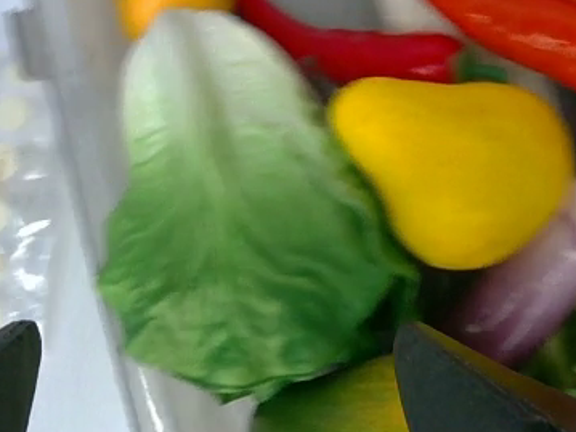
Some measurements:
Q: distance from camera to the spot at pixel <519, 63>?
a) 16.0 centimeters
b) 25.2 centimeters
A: b
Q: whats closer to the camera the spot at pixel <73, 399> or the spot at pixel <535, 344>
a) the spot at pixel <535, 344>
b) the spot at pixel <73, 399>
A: a
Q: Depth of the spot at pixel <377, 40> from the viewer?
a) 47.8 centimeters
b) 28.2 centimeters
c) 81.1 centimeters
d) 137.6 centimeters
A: b
